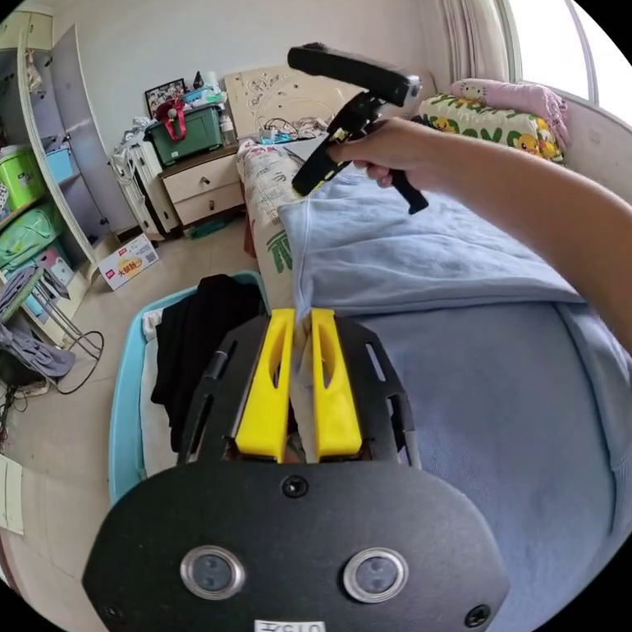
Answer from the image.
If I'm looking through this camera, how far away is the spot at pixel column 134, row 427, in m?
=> 0.46 m from the camera.
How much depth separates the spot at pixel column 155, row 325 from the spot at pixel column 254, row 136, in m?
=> About 0.99 m further away.
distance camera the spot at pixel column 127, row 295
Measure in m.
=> Roughly 1.38 m.
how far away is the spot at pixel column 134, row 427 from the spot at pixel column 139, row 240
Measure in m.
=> Approximately 1.65 m.
